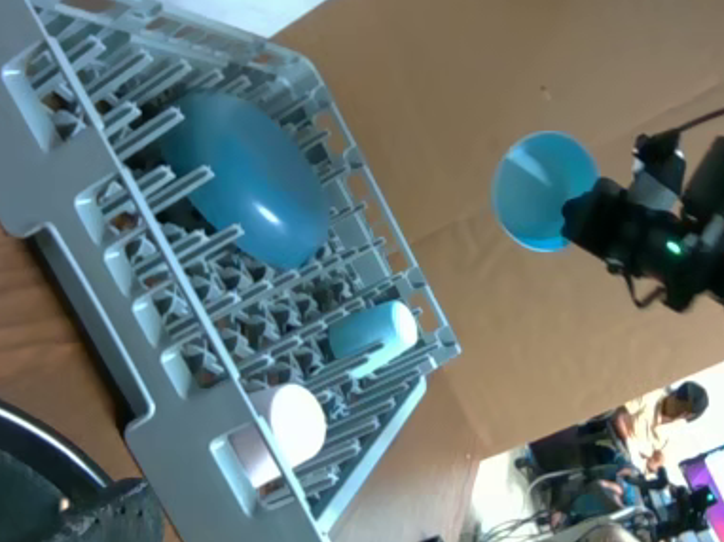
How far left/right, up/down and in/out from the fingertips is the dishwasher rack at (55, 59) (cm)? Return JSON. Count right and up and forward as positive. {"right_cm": -25.2, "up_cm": 3.4, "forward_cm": 34.0}
